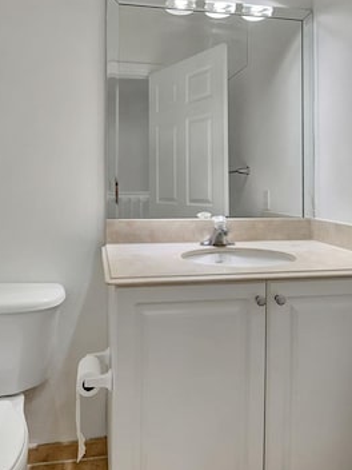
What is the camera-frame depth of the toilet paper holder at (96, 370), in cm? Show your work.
Edge pixels: (89, 353), (89, 397)
Actual span across the view ≈ 13.0 cm
Apparent span = 397 - 353 = 44 px
Focal length ≈ 400 px
Distance = focal length · actual span / apparent span = 400 · 13.0 / 44 = 118.2 cm
